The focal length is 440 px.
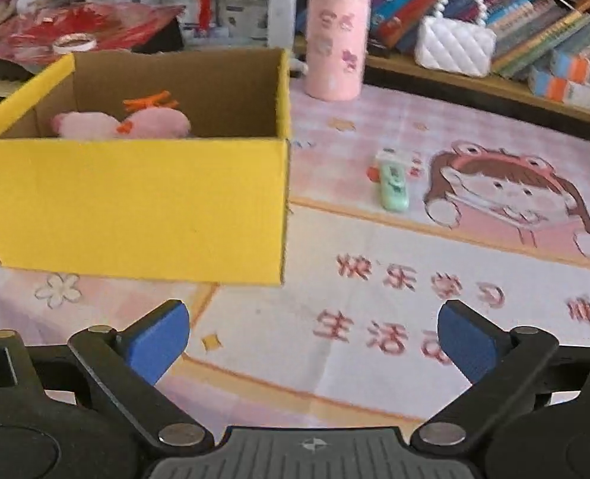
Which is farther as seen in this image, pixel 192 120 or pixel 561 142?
pixel 561 142

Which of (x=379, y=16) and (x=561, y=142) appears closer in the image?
(x=561, y=142)

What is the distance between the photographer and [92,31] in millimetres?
682

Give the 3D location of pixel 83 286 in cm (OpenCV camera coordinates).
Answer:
(-15.9, 3.8, 30.7)

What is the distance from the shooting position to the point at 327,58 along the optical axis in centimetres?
57.5

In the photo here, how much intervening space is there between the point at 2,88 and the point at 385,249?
2.208ft

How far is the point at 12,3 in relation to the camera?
851mm

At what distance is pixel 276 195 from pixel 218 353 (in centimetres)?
10.7

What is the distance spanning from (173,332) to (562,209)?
45.6cm

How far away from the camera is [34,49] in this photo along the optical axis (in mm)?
616

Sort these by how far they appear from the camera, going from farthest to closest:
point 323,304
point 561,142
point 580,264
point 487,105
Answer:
point 487,105 > point 561,142 > point 580,264 > point 323,304

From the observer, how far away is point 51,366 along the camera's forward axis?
0.253 ft

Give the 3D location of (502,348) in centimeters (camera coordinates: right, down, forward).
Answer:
(4.9, 2.7, 9.6)

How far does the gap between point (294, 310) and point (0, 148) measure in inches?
9.07

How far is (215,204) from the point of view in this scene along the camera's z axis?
0.903ft

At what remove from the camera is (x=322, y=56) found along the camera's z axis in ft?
1.891

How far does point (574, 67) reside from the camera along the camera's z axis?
573 millimetres

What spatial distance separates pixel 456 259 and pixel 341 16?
368 mm

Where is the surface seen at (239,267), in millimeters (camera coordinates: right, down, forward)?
(-39, 20, 311)

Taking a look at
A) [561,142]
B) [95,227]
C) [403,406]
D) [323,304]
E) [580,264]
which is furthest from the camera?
[561,142]

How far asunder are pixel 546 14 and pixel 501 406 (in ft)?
2.505

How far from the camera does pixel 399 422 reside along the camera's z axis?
0.240m

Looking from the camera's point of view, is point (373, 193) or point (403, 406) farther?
point (373, 193)
